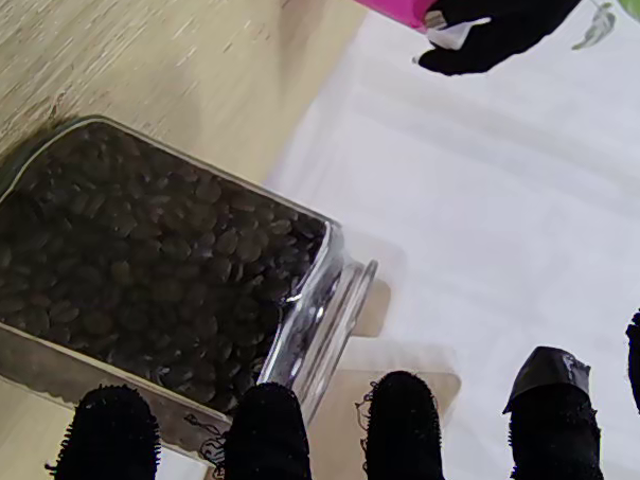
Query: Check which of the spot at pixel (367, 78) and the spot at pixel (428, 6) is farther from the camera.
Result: the spot at pixel (367, 78)
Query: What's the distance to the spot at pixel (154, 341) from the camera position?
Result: 217mm
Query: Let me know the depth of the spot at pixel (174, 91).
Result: 341mm
